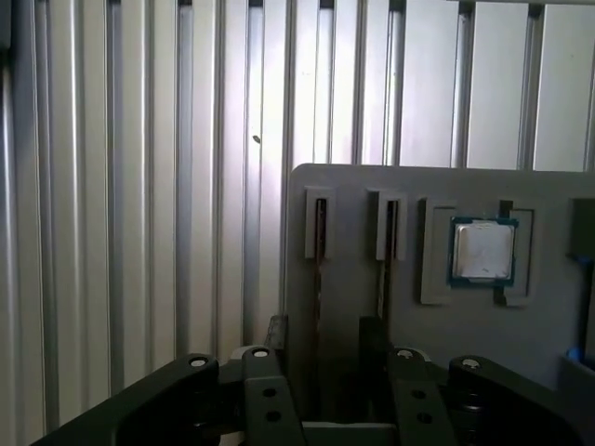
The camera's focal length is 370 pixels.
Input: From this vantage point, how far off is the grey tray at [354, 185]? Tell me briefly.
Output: Its depth is about 0.203 metres.
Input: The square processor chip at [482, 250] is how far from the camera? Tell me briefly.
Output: I'd estimate 0.195 metres.
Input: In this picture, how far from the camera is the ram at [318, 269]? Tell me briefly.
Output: It's 0.203 metres away.
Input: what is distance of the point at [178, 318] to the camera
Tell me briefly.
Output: 0.216 metres, roughly.
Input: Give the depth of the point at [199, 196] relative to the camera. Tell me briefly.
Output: 0.211 metres or so.
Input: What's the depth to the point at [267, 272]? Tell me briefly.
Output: I'd say 0.214 metres.
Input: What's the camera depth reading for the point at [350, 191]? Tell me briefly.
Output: It's about 0.203 metres away.
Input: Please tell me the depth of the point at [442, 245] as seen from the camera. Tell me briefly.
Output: Depth: 0.198 metres.
